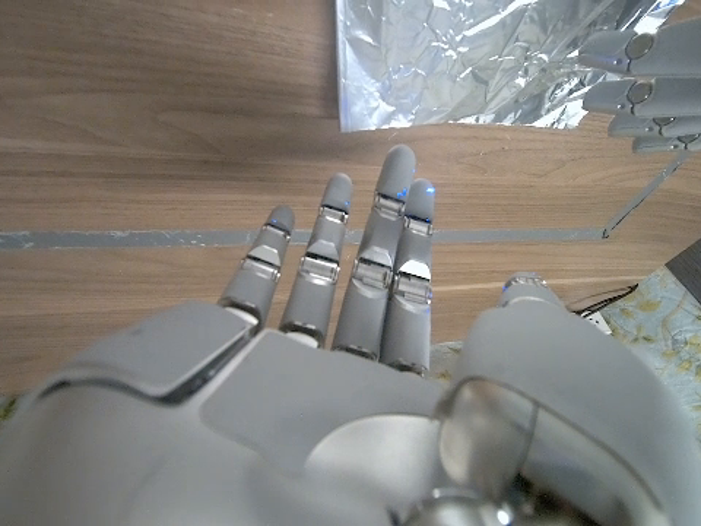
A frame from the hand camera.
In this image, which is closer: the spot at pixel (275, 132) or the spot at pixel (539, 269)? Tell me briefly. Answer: The spot at pixel (275, 132) is closer to the camera.
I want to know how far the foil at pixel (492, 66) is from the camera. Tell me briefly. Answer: Roughly 203 mm.
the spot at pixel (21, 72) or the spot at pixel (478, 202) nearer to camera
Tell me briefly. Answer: The closer one is the spot at pixel (21, 72).
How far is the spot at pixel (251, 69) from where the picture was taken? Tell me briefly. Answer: Maybe 198 mm.
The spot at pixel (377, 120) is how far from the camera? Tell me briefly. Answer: It's about 217 mm away.
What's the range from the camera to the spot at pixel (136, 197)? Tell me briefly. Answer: The camera is 251 mm from the spot at pixel (136, 197).
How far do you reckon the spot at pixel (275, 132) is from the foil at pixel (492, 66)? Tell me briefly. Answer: ~147 mm
